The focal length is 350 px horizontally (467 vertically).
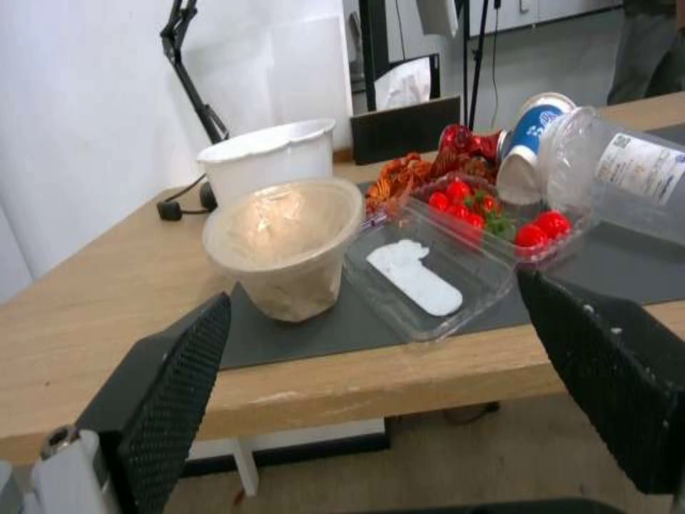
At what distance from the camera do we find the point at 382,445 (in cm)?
111.4

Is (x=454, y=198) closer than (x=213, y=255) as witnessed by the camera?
No

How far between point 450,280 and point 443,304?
0.028m

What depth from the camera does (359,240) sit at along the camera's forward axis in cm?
39.9

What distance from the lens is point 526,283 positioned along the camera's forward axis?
11.4 cm

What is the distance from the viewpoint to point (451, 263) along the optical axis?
323 millimetres

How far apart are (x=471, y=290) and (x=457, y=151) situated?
1.094 feet

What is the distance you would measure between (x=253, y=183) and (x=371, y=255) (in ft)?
0.653

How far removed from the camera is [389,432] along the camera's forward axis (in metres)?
1.142

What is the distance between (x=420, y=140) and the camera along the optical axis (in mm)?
720

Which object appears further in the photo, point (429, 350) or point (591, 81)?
point (591, 81)

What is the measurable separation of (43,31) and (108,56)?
0.451 feet

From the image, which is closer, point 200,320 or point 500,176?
point 200,320

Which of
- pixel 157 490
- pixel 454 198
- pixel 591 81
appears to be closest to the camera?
pixel 157 490

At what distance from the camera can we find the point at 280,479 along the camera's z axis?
3.584 ft

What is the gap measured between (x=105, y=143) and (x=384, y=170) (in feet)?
2.390

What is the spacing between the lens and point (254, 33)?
75.3 cm

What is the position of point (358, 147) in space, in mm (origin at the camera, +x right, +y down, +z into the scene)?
(31, -179, 720)

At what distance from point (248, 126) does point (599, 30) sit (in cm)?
305.6

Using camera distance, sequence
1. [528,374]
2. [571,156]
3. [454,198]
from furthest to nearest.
[454,198] → [571,156] → [528,374]

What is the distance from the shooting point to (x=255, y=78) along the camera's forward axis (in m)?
0.783

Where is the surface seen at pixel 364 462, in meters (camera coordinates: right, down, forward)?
(0.067, 0.475, 1.095)

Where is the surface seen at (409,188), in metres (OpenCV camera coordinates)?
(0.084, -0.071, 0.445)
